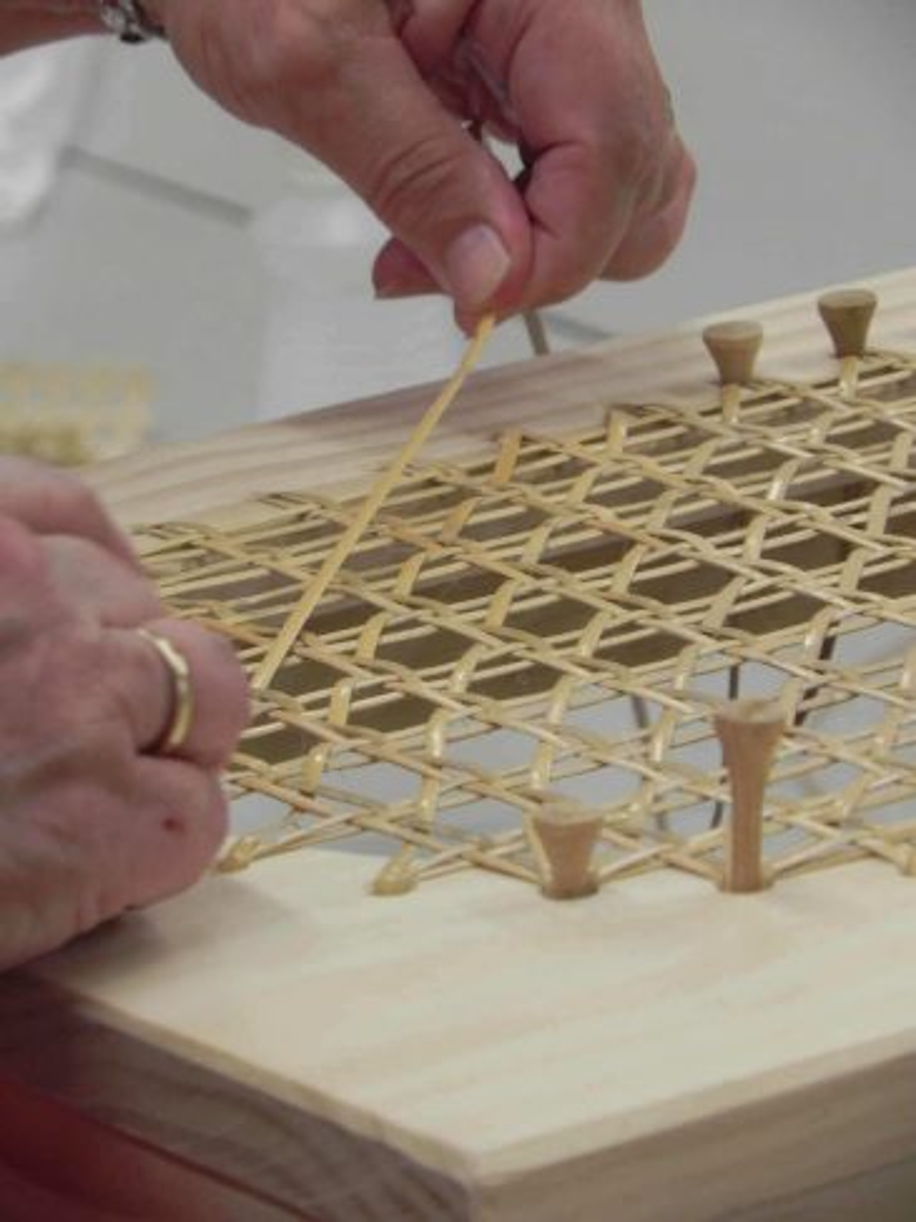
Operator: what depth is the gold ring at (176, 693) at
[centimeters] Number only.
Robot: 79.4
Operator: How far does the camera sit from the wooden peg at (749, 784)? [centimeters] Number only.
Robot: 78.5
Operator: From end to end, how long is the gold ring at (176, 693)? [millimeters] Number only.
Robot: 20
